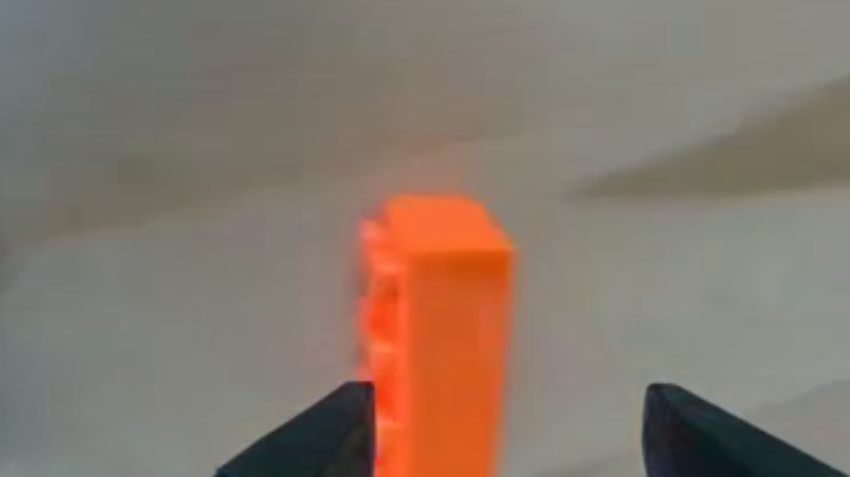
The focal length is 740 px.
left or right of the gripper, the orange block at (442,359)?
Answer: Left.
Along the approach direction, how far is the orange block at (442,359) past the fingertips in cm?
Answer: 1.4 centimetres.
